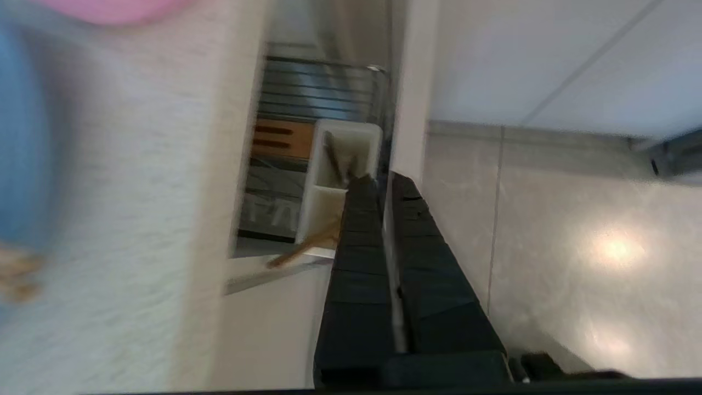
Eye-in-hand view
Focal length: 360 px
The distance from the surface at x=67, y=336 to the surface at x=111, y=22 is 147 millimetres.
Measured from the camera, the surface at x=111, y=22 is 165 millimetres away.
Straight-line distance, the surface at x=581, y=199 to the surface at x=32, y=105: 1034 millimetres.
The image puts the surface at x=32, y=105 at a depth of 156 millimetres.
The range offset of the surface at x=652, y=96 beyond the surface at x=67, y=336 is 445 millimetres.
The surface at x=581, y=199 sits 893 millimetres from the camera.
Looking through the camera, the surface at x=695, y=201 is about 864 millimetres away.
